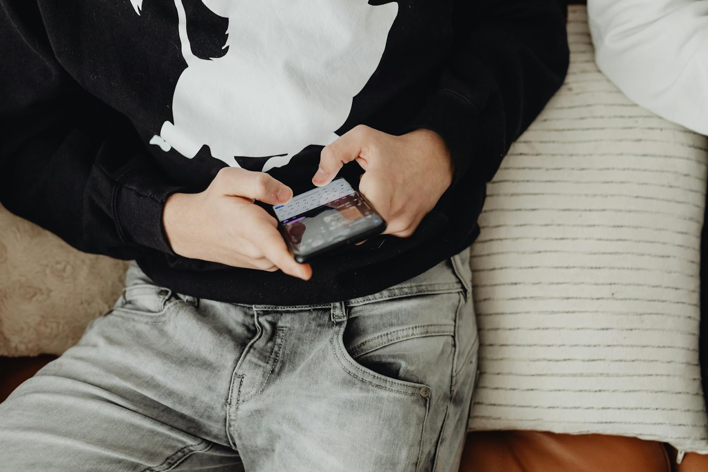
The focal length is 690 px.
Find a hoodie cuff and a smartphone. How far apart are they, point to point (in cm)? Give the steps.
Hoodie cuff: at (452, 127), depth ≈ 58.2 cm
Smartphone: at (327, 219), depth ≈ 49.3 cm
Difference in the image plane ≈ 12.8 cm
Depth difference = 58.2 - 49.3 = 8.9 cm
Straight-line distance = sqrt(difference in the image plane^2 + depth difference^2) = sqrt(12.8^2 + 8.9^2) = 15.6 cm
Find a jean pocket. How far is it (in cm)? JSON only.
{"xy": [401, 342], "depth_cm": 57.9}
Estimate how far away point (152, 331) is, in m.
0.620
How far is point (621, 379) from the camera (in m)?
0.619
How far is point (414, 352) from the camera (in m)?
0.573
